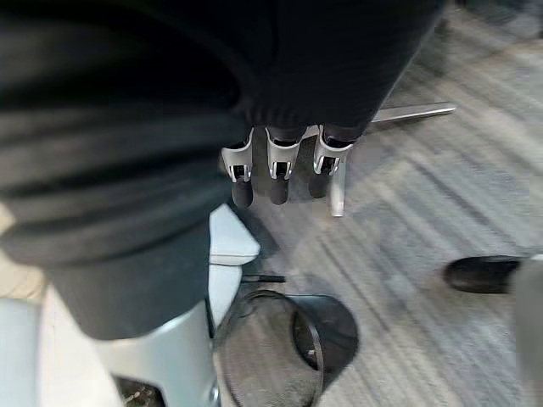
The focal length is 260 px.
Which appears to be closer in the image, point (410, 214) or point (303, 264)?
point (410, 214)

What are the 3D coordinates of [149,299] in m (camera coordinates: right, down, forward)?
(-0.028, 0.021, 0.061)

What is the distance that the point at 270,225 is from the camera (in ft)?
2.589

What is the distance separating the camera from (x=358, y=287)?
602mm

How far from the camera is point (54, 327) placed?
703 mm

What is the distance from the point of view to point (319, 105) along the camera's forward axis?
6.8 cm

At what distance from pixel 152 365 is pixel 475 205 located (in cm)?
61.9

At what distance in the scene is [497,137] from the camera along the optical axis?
495 millimetres

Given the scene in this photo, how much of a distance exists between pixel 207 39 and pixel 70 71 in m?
0.022

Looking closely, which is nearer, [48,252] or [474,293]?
[48,252]

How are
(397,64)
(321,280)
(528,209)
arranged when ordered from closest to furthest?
(397,64), (528,209), (321,280)

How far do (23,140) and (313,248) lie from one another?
680 millimetres

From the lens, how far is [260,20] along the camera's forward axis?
45 millimetres

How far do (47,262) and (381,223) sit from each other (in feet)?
2.057

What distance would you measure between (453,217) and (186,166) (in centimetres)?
60.9

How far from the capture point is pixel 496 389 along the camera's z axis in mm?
438

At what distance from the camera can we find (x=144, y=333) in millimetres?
63

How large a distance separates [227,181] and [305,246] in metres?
0.660

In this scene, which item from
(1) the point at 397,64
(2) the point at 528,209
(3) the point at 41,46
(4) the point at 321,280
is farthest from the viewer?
(4) the point at 321,280

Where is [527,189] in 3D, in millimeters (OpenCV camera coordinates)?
(475, -42, 458)

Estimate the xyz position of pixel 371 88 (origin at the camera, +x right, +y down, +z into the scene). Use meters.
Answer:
(0.027, -0.032, 0.065)

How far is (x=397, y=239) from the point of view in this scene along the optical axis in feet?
1.868

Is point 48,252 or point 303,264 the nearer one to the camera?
point 48,252
